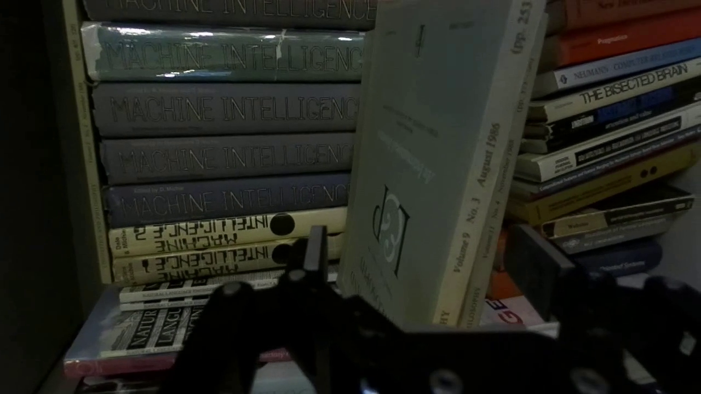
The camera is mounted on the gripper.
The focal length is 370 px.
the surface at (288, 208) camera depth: 0.357 m
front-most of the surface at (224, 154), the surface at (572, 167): the surface at (224, 154)
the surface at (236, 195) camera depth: 0.343 m
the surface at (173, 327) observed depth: 0.336 m
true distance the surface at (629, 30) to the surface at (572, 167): 0.148 m
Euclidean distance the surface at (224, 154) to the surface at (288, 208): 0.077 m
